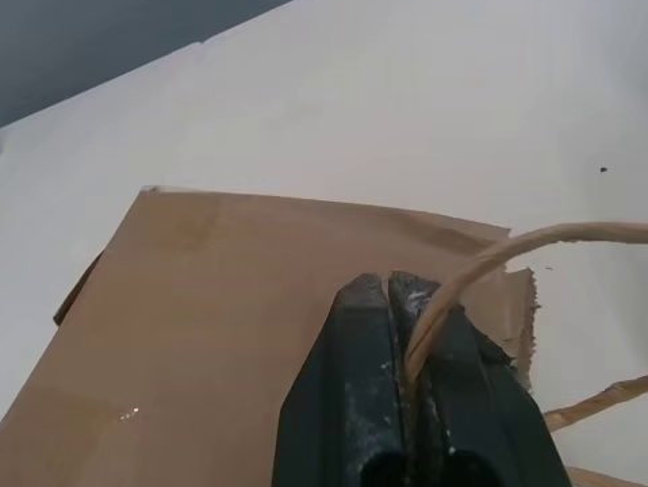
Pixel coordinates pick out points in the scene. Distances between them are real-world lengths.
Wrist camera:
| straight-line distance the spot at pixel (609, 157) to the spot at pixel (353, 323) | 0.222 m. |
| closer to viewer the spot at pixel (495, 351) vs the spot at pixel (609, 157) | The spot at pixel (495, 351). |
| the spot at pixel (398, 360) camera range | 0.067 m. |
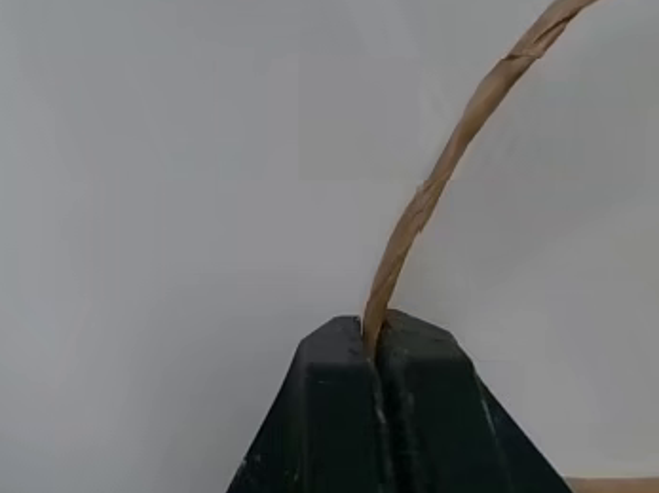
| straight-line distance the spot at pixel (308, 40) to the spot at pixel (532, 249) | 0.046 m. |
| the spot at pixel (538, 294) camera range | 0.104 m. |
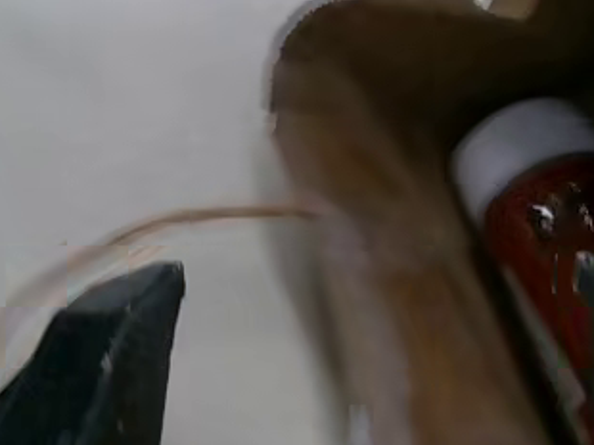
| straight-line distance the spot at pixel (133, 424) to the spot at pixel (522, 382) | 0.156 m. |
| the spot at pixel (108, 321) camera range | 0.078 m. |
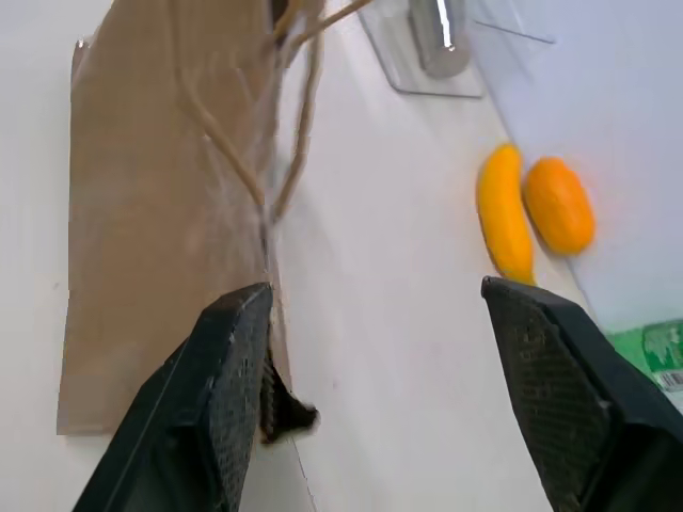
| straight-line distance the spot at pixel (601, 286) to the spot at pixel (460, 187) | 0.206 m. |
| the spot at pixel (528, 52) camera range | 0.481 m. |
